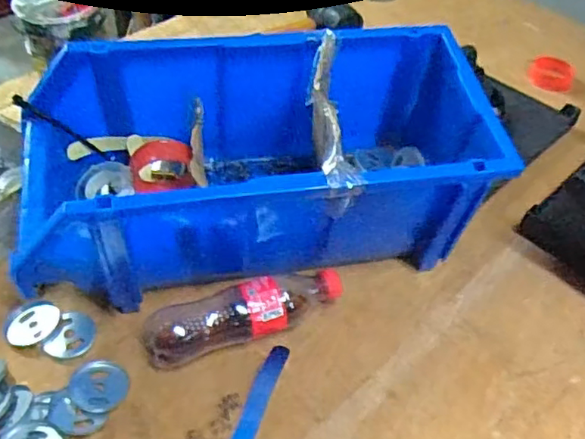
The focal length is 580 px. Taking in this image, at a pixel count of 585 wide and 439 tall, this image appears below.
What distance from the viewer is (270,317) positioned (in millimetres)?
543

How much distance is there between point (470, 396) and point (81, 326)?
14.81 inches

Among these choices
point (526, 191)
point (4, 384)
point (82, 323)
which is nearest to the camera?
point (4, 384)

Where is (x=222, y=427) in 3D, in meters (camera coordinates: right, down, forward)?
(-0.061, 0.182, 0.509)

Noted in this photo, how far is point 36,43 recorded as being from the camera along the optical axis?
751 millimetres

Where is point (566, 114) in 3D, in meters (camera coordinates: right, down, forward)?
(0.389, -0.149, 0.824)

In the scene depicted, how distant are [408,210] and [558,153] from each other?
1.235 ft

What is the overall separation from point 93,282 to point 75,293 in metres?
0.079

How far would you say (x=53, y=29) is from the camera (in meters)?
0.725

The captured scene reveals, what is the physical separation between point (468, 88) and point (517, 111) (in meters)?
0.302

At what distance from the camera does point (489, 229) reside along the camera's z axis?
0.697 meters

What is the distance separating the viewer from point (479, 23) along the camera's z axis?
1.035 metres

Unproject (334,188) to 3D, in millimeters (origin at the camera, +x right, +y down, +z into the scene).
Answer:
(35, -26, 478)

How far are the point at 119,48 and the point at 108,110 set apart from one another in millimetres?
89

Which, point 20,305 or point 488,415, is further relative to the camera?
point 20,305

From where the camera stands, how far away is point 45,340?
0.555 meters

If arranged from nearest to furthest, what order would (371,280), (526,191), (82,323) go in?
(82,323)
(371,280)
(526,191)

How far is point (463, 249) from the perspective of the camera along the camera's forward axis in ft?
2.206

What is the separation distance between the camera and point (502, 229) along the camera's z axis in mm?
697

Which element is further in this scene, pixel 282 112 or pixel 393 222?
pixel 282 112

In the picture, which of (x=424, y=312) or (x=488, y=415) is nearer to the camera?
(x=488, y=415)

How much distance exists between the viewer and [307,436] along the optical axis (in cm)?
50.5

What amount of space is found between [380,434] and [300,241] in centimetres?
19.1
